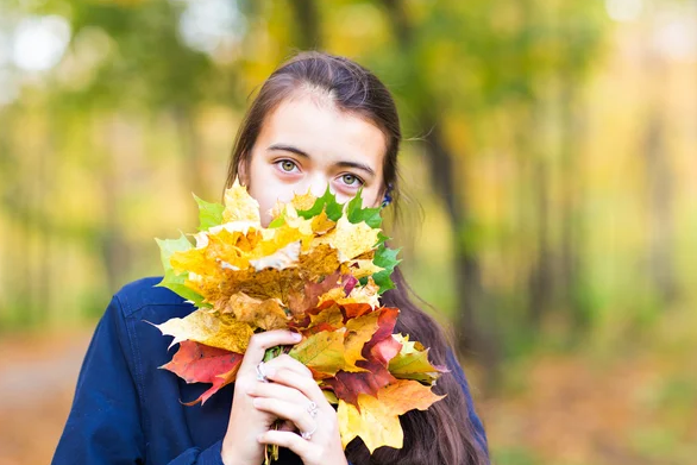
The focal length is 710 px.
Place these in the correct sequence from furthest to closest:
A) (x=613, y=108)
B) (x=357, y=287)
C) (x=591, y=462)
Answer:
1. (x=613, y=108)
2. (x=591, y=462)
3. (x=357, y=287)

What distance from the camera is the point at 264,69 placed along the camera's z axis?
29.1 ft

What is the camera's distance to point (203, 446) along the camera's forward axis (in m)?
1.76

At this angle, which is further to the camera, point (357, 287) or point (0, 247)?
point (0, 247)

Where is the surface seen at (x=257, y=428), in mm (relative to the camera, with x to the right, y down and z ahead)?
(-192, 414, 1504)

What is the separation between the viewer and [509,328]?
563 inches

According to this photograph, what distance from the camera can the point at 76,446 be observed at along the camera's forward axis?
1652 mm

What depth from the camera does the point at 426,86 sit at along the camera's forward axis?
729 cm

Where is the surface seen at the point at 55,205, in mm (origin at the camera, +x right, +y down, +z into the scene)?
(-9989, -932, 24298)

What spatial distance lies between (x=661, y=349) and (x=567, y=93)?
21.1ft

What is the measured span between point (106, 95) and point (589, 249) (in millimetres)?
20932

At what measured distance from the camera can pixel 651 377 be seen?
38.6 ft

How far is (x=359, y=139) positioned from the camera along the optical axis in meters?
1.87

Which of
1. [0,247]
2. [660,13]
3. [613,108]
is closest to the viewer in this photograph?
[660,13]

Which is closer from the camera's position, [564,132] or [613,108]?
[564,132]

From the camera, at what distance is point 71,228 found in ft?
80.9

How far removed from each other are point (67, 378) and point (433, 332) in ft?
38.9

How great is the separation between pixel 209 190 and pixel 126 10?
8.19 meters

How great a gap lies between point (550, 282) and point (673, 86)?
338 inches

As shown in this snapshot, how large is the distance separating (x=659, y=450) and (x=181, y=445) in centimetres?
808

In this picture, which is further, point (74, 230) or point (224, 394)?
point (74, 230)

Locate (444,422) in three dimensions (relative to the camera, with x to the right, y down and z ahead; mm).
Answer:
(254, 504, 1886)

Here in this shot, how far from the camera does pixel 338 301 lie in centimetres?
151
